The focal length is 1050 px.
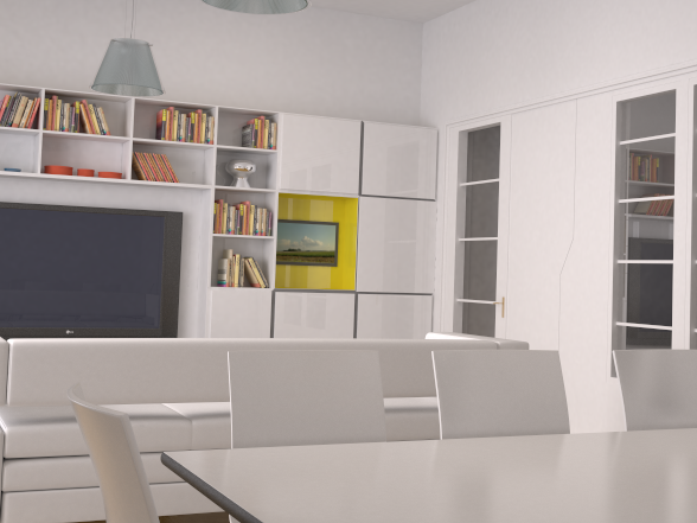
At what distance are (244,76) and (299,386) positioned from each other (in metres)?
6.23

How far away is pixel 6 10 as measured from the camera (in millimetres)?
8249

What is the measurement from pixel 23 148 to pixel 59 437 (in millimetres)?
4401

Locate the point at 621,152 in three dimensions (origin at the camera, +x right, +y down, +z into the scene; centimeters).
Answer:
(184, -73, 695)

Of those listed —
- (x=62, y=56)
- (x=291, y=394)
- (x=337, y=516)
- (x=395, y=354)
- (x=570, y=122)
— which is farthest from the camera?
(x=62, y=56)

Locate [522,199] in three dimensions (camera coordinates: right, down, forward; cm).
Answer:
(133, -47, 799)

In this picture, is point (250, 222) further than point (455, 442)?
Yes

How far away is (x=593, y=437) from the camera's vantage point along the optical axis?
2958 mm

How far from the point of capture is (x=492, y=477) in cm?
233

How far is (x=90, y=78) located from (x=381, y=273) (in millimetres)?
2880

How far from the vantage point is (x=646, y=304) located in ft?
21.9

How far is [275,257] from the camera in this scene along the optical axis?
872cm

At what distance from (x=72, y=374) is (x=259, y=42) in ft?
17.3

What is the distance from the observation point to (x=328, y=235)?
362 inches

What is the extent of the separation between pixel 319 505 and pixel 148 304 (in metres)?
6.69

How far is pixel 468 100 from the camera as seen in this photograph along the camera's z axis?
881cm

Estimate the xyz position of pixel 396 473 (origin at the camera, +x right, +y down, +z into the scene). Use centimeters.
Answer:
(11, 47, 234)

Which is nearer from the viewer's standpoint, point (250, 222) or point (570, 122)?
point (570, 122)

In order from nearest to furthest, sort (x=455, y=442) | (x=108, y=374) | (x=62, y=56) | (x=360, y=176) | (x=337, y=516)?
1. (x=337, y=516)
2. (x=455, y=442)
3. (x=108, y=374)
4. (x=62, y=56)
5. (x=360, y=176)

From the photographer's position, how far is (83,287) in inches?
328

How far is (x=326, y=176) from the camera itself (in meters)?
8.87

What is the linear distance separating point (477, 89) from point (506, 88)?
18.9 inches
